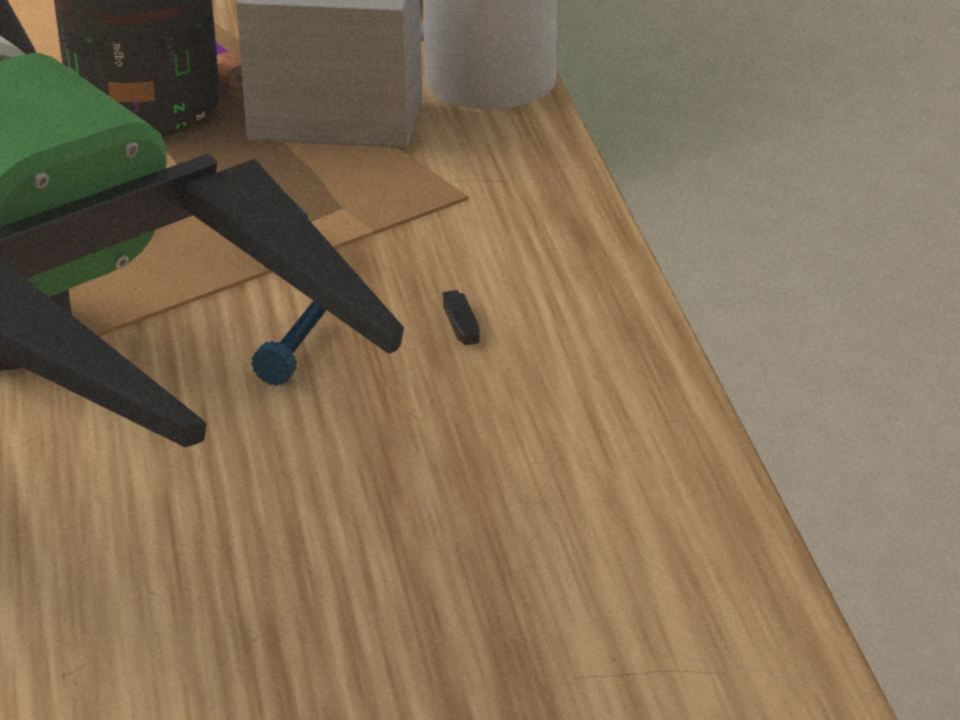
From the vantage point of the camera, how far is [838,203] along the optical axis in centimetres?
271.4

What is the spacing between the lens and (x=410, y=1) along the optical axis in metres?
1.112

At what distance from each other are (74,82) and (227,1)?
625 mm

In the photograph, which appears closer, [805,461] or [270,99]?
[270,99]

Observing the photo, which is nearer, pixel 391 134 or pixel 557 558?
pixel 557 558

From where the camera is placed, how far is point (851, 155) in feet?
9.239

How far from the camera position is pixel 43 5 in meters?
1.282

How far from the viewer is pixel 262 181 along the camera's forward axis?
0.692 metres

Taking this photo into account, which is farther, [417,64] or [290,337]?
[417,64]

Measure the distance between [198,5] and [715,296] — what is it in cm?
148.4

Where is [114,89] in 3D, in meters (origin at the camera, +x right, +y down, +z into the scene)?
(-0.189, -0.140, 1.121)

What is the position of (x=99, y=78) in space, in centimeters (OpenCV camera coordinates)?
(-19.7, -14.6, 112.0)

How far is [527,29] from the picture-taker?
1.153 m

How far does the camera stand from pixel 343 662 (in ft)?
2.651

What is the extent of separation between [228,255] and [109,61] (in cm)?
14.1

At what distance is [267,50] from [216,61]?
56 millimetres

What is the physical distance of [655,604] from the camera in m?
0.834
